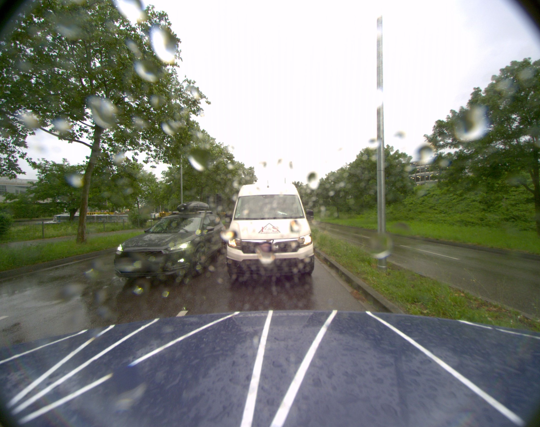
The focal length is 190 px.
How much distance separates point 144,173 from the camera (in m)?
42.0

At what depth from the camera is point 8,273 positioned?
18.1ft

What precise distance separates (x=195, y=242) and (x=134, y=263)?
4.54 feet

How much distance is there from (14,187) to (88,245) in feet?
237

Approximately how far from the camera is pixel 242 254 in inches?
151

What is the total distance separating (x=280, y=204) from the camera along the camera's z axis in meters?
6.13

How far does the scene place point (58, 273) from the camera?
667 centimetres

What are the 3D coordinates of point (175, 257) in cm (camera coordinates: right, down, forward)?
(-210, 98, 420)

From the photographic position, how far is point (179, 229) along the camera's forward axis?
6439mm

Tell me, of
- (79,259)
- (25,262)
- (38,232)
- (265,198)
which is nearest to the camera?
(265,198)

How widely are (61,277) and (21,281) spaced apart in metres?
1.18

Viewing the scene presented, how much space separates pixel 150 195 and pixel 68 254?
40453mm

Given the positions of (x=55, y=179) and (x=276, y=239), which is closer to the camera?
(x=276, y=239)

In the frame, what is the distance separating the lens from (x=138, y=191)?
14088 millimetres

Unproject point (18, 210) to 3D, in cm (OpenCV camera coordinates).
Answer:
(-3283, -40, 2477)

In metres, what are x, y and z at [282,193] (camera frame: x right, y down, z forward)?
(0.33, -0.59, 5.52)

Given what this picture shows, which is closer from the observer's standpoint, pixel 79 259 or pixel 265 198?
pixel 265 198

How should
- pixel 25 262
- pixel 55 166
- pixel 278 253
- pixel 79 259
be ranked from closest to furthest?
pixel 278 253 → pixel 25 262 → pixel 79 259 → pixel 55 166

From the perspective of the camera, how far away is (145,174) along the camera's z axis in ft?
138

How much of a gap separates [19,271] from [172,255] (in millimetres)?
5627

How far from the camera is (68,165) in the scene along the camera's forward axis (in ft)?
75.6

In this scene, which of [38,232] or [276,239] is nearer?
[276,239]

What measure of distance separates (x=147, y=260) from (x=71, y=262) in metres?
5.81
